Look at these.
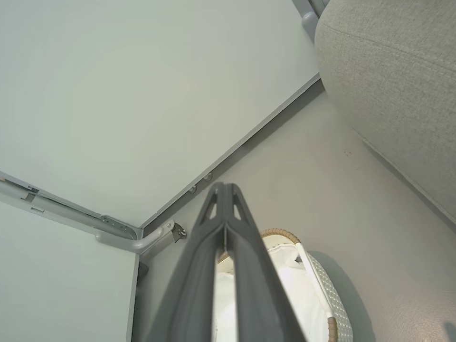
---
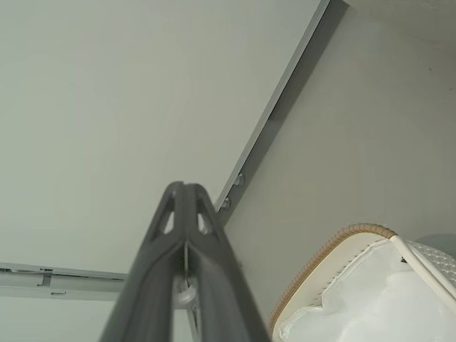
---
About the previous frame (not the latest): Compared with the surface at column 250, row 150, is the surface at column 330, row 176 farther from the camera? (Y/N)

N

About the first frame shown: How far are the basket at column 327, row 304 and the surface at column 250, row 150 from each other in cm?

~66.1 centimeters

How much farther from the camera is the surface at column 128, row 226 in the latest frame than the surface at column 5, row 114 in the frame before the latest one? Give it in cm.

27.2 centimeters

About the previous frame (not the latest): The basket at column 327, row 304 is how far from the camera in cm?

~31.3 centimeters

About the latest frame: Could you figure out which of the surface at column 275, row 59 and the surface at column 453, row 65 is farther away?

the surface at column 275, row 59

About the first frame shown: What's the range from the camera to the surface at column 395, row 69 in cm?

~24.5 centimeters

